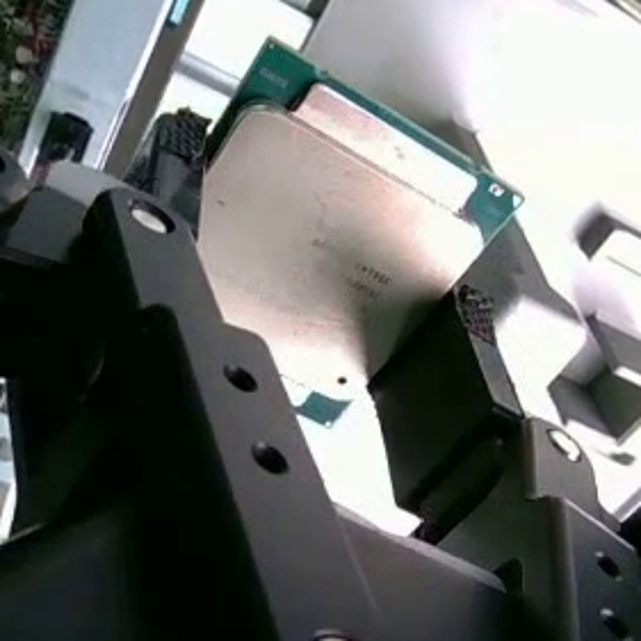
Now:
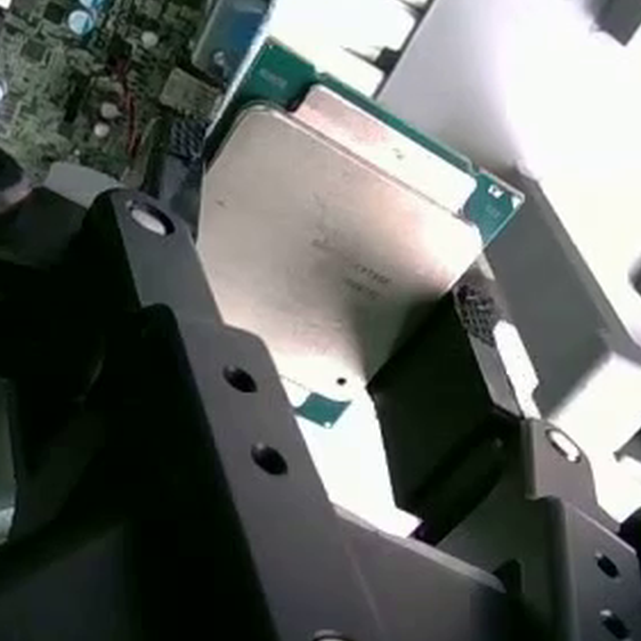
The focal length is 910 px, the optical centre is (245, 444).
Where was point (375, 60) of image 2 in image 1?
[305, 8]
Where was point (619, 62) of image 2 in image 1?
[555, 9]
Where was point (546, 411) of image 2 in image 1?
hidden
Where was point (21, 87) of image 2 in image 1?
out of view
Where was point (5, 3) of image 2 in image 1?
out of view
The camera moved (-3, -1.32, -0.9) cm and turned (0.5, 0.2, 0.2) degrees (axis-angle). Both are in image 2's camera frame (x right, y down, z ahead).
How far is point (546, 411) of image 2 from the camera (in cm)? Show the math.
Match in image 1: hidden, so can't triangulate
Estimated depth ≈ 26.7 cm
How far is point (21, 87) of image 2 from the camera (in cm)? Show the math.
Match in image 1: out of view, so can't triangulate
Estimated depth ≈ 32.8 cm
